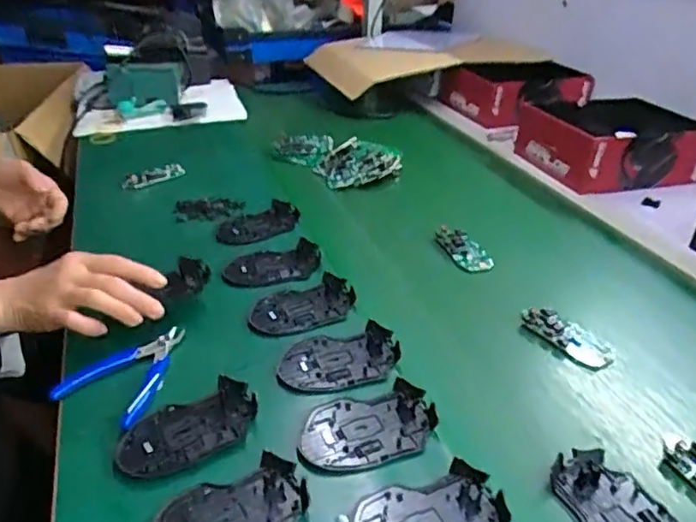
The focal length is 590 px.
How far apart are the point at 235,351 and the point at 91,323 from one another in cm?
13.8

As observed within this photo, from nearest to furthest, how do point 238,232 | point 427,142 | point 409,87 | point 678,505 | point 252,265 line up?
point 678,505
point 252,265
point 238,232
point 427,142
point 409,87

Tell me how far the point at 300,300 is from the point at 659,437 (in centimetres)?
35.8

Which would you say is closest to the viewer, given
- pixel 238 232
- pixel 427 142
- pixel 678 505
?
pixel 678 505

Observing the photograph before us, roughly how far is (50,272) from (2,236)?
0.781m

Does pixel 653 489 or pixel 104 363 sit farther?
pixel 104 363

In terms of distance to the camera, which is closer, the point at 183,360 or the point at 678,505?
the point at 678,505

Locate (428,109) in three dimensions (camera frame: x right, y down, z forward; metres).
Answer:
(0.153, -0.291, 1.134)

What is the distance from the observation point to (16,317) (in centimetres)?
54.7

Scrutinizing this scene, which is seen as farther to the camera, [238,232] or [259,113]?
[259,113]

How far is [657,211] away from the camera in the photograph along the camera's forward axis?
894 millimetres

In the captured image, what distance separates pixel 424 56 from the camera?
4.898 ft

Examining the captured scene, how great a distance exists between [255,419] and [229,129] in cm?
76.3

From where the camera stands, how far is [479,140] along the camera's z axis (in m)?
1.104

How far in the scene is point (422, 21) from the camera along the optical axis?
1.699m

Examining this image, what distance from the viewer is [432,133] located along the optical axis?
1.118m

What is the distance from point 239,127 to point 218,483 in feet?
2.716

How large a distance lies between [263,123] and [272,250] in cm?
49.1

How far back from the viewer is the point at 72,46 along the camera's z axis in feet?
4.286

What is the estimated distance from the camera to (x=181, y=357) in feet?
1.870

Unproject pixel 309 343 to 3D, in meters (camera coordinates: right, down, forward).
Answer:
(-0.038, 0.081, 0.575)

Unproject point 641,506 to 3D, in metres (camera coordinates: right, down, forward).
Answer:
(0.216, 0.181, 0.444)

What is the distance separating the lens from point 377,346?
22.56 inches
